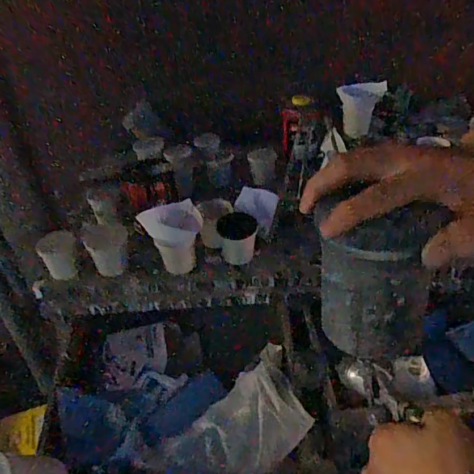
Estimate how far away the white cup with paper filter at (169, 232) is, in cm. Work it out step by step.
Edges: (153, 207), (191, 271)
Physical size ≈ 14.0 cm
Size in pixels = √((191 - 153)² + (271 - 207)²) = 74 px
Focal length ≈ 430 px
Depth = focal length · physical size / size in pixels = 430 · 14.0 / 74 = 81.4 cm
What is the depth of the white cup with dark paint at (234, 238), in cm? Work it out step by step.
Edges: (236, 211), (236, 266)
Physical size ≈ 10.4 cm
Size in pixels = 266 - 211 = 55 px
Depth = focal length · physical size / size in pixels = 430 · 10.4 / 55 = 81.3 cm
